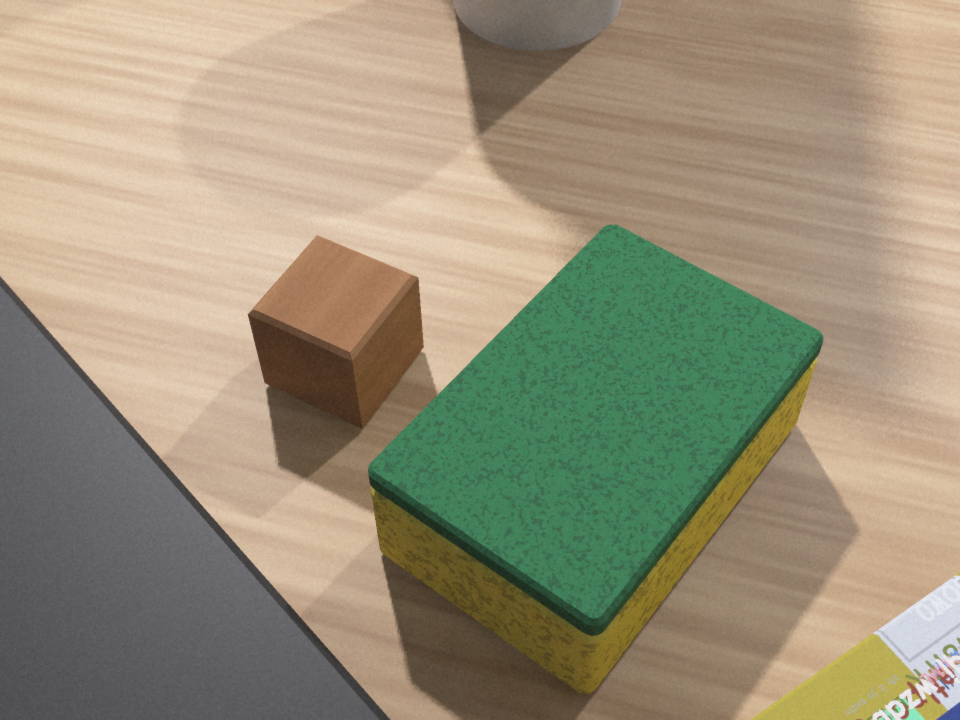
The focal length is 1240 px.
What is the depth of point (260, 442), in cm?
28.8
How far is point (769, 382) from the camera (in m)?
0.256
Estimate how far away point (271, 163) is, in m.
0.346
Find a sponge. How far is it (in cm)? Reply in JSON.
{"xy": [592, 451], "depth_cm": 24.6}
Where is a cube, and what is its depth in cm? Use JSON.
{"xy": [338, 330], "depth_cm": 27.2}
